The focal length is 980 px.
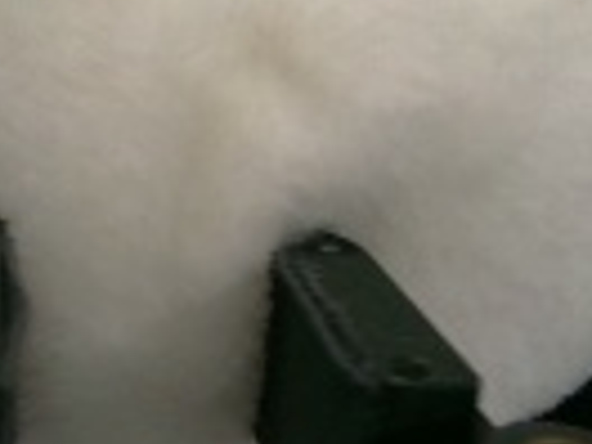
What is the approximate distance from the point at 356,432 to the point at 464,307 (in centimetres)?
3.5

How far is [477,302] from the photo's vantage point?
4.35 inches

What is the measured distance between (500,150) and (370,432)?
38 millimetres

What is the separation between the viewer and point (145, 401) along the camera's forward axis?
0.100 meters

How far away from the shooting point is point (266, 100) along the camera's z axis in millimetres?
94

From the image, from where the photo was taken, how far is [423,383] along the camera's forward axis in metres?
0.077

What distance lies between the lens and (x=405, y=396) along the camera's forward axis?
7.7 cm

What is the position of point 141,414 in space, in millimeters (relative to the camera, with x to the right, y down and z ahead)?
(-16, 20, 101)

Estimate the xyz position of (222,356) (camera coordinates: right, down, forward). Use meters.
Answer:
(-0.008, 0.014, 0.099)

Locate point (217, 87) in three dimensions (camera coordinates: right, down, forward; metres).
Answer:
(-0.008, -0.013, 0.093)

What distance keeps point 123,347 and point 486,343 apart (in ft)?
0.135

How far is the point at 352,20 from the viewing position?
0.314 ft

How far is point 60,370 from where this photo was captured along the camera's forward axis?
96mm

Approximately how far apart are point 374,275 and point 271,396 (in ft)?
0.053

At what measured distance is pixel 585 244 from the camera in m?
0.112

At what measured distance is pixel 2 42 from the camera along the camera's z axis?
0.089m
